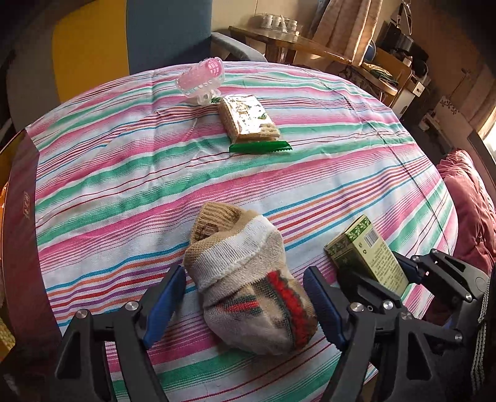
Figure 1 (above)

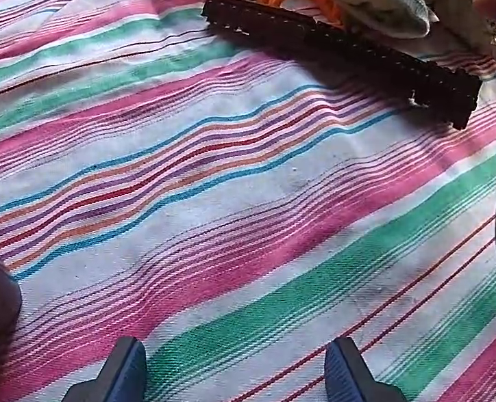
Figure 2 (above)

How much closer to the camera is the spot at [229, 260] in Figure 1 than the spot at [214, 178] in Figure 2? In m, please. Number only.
0.073
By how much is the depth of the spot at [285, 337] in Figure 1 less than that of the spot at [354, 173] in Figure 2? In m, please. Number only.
0.093
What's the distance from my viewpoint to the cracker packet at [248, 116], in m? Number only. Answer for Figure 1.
0.181
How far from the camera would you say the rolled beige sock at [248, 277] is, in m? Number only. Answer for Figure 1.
0.086
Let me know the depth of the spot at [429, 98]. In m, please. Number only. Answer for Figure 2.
0.197
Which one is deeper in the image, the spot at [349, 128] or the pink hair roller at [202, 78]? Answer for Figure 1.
spot at [349, 128]
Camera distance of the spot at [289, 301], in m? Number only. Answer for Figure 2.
0.135
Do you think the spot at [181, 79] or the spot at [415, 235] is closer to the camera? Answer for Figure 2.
spot at [415, 235]
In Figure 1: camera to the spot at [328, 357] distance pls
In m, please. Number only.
0.095
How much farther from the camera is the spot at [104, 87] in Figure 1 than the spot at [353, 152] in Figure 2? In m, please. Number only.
0.040
